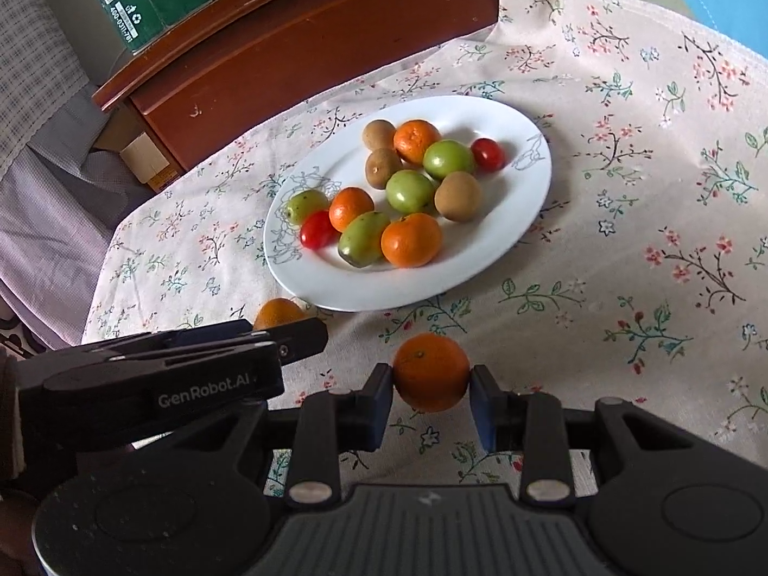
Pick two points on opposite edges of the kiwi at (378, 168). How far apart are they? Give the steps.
Real size ~ 2.8 cm
Edges: (368, 182), (394, 151)
Size in pixels = sqrt((394 - 368)**2 + (182 - 151)**2) = 40 px
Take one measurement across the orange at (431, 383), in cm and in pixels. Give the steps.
Real size ~ 2.9 cm
Edges: (431, 333), (431, 412)
Size in pixels = 412 - 333 = 79 px
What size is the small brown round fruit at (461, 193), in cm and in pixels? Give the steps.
Real size ~ 2.9 cm
Edges: (446, 217), (473, 176)
Size in pixels = sqrt((473 - 446)**2 + (217 - 176)**2) = 49 px
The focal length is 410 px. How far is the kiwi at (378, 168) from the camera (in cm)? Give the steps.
Distance from the camera = focal length * real size / size in pixels = 410 * 2.8 / 40 = 28.7 cm
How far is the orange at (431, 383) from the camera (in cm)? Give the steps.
Distance from the camera = focal length * real size / size in pixels = 410 * 2.9 / 79 = 15.1 cm
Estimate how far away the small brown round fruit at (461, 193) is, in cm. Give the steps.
Distance from the camera = focal length * real size / size in pixels = 410 * 2.9 / 49 = 24.3 cm
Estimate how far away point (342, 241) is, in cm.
23.1
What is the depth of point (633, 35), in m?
0.226
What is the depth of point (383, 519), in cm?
5.1
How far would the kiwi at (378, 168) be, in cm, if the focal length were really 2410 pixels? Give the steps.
Distance from the camera = focal length * real size / size in pixels = 2410 * 2.8 / 40 = 168.7 cm
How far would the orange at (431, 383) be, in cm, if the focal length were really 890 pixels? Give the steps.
Distance from the camera = focal length * real size / size in pixels = 890 * 2.9 / 79 = 32.7 cm
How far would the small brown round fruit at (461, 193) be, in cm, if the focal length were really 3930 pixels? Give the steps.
Distance from the camera = focal length * real size / size in pixels = 3930 * 2.9 / 49 = 232.6 cm
